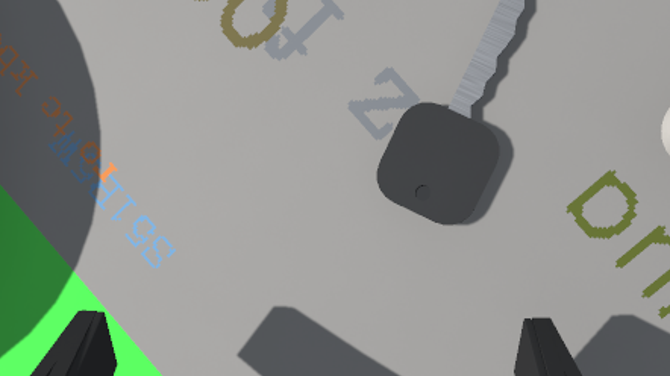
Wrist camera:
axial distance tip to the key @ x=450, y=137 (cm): 4.2
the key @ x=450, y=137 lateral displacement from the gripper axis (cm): right 3.3
